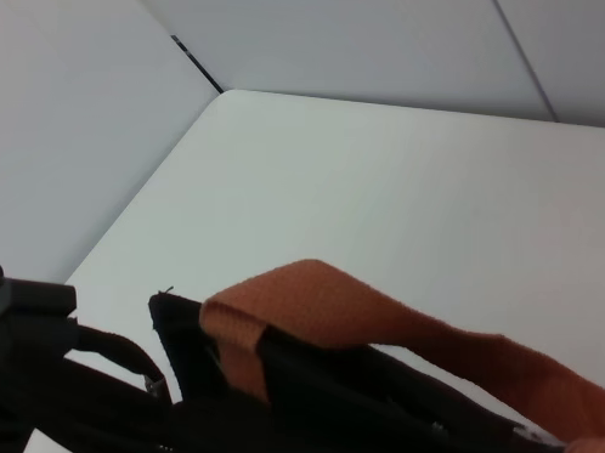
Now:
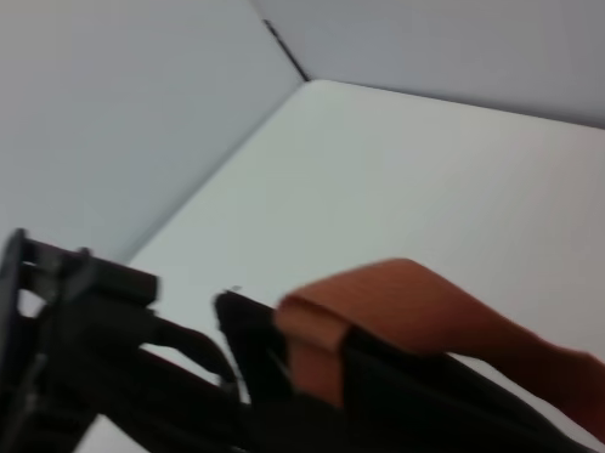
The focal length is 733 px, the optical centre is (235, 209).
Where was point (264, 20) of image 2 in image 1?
[172, 35]
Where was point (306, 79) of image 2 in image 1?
[220, 90]
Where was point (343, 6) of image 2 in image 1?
[245, 18]
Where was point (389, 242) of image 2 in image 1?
[308, 239]
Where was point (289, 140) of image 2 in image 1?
[208, 150]
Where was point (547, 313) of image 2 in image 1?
[453, 291]
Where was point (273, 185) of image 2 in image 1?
[196, 195]
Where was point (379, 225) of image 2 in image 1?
[298, 224]
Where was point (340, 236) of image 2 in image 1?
[262, 238]
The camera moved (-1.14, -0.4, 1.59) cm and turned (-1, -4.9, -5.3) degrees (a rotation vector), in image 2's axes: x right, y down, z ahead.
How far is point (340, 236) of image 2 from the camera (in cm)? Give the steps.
Same point in image 1: (262, 238)
Lens distortion: small
Corrected for the turn = (262, 238) rotated by (1, 4.9, 5.3) degrees = (323, 231)
Disparity in x = 323 - 340 = -17 px
Pixels from centre = 323 - 235 = 88 px
Depth = (focal length * move right - pixels from centre * move ahead) / disparity = (733 * (-1.14) - 88 * 1.59) / (-17) = (-835.62 - 139.92) / (-17) = -975.54 / (-17) = 57.4 cm
